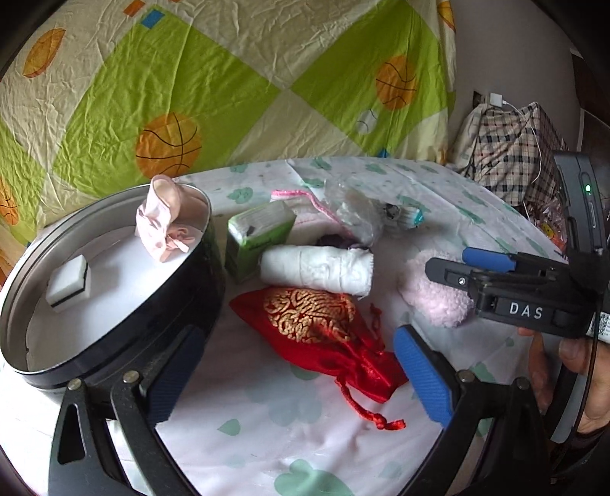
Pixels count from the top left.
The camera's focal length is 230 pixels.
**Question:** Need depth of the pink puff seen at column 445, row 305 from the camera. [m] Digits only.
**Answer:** 0.152

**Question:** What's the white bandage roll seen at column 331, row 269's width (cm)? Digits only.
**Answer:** 2.9

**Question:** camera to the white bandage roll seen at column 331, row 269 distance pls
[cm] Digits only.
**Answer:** 15.0

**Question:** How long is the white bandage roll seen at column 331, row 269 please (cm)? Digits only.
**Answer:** 7.7

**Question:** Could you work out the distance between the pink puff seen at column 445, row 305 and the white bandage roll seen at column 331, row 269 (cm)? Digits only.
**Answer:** 9.7

